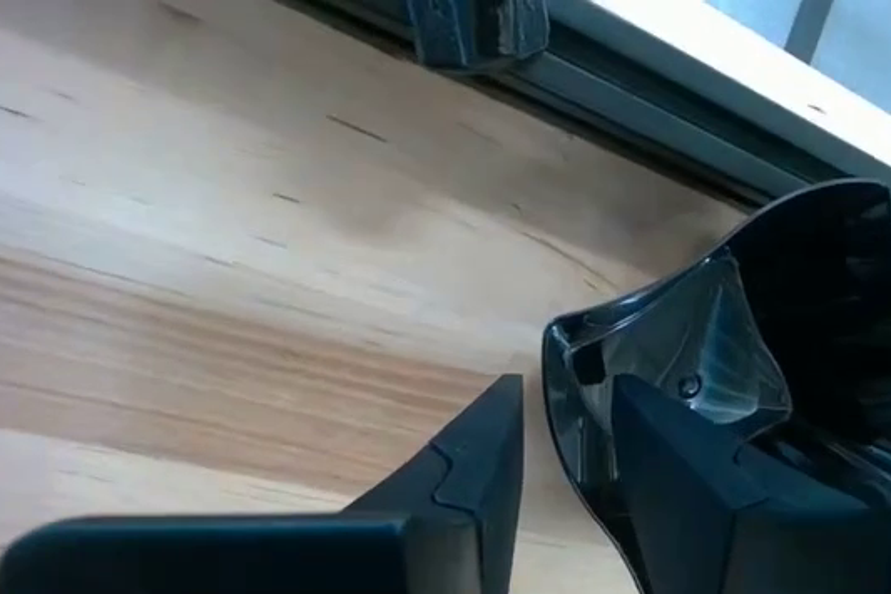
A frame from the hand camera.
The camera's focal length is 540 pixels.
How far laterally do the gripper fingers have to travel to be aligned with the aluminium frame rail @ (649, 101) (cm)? right: 1.7 centimetres
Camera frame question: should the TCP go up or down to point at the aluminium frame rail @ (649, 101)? up
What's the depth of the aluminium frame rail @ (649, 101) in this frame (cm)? 11.7 centimetres
